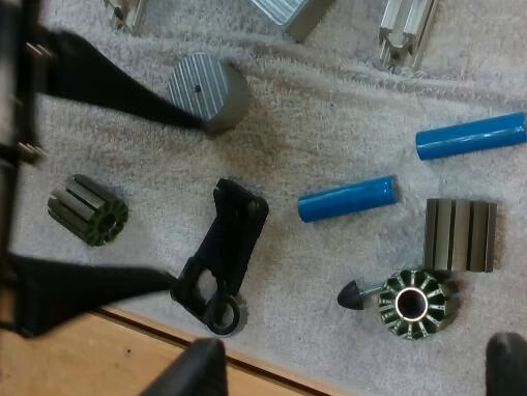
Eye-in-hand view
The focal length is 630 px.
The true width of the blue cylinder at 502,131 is 1.7 cm.
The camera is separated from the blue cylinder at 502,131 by 36.6 cm.
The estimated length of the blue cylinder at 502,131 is 6.3 cm.
